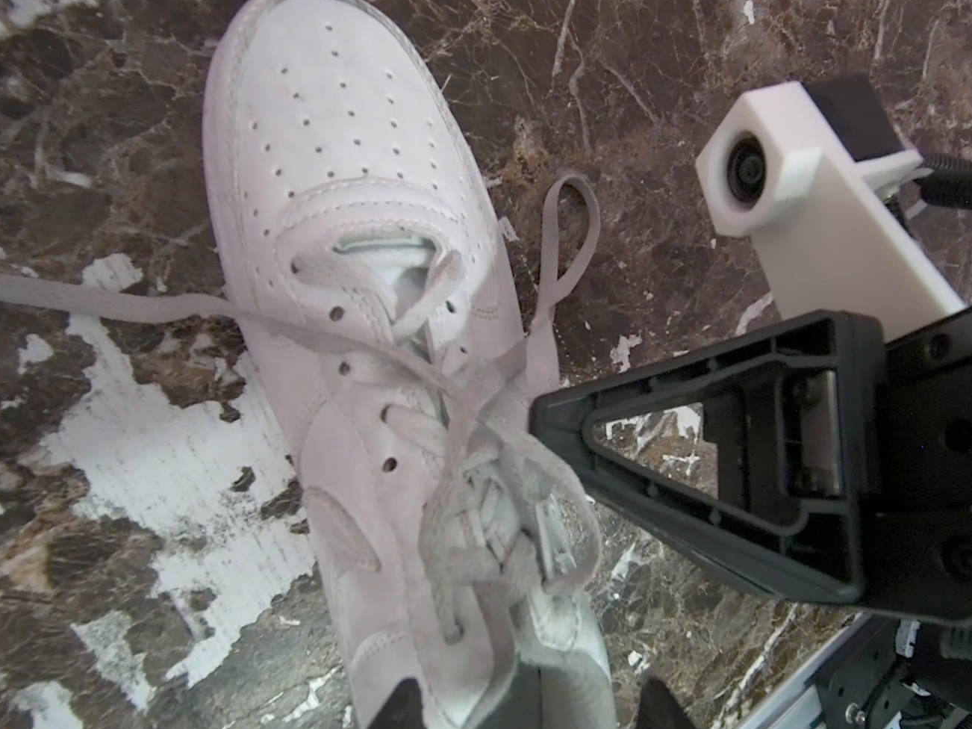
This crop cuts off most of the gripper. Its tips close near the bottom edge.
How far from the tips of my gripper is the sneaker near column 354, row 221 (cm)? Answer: 11 cm
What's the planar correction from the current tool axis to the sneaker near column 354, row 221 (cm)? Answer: left 4 cm / up 7 cm
